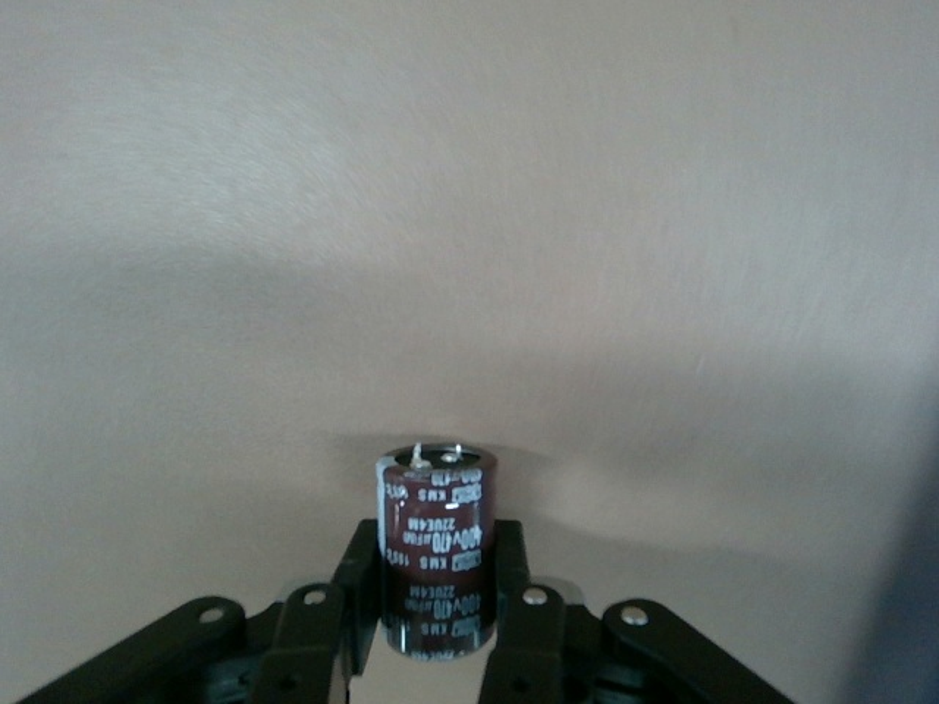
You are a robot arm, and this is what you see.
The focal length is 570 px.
Determine the length of the brown electrolytic capacitor located at (437, 521). Tell me briefly. Answer: Probably 0.050 meters.
how wide the brown electrolytic capacitor located at (437, 521) is? Tell me briefly. Answer: 0.028 meters
Depth estimate for the brown electrolytic capacitor located at (437, 521), please. Tell me briefly. Answer: Estimated at 0.128 meters.
